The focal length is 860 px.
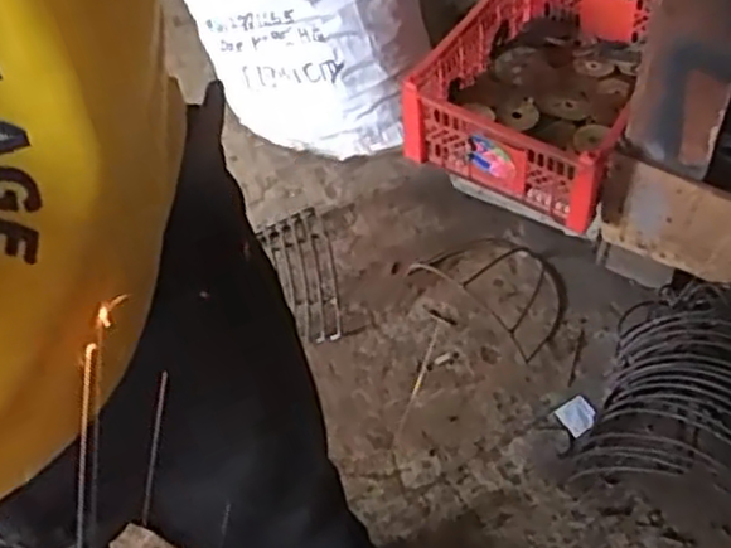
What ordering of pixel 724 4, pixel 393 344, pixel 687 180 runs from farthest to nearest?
pixel 393 344
pixel 687 180
pixel 724 4

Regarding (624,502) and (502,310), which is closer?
(624,502)

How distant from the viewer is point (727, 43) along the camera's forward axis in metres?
0.945

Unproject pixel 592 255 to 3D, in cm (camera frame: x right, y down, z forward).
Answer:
(38.6, -3.2, 140.0)

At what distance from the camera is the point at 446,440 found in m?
1.222

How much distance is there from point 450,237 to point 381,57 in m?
0.315

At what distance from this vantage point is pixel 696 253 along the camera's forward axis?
47.58 inches

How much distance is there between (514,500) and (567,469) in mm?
88

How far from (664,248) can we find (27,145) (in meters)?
1.138

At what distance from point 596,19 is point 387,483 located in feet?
2.804

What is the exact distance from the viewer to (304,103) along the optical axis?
4.876 ft

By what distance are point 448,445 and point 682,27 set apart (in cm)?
64.6

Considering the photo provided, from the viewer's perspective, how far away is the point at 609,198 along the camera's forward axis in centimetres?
124.1

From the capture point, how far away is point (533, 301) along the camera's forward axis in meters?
1.350

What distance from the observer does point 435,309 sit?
1357 millimetres

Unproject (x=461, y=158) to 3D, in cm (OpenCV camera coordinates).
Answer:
(15.1, -17.5, 129.0)

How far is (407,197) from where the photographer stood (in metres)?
1.495

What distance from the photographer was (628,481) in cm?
115.3

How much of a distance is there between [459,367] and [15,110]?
110.9 cm

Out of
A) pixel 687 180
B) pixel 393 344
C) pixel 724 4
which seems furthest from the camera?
pixel 393 344

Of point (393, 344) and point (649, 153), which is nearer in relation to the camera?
point (649, 153)

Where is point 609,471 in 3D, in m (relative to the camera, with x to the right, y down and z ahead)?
(0.335, 0.271, 1.132)
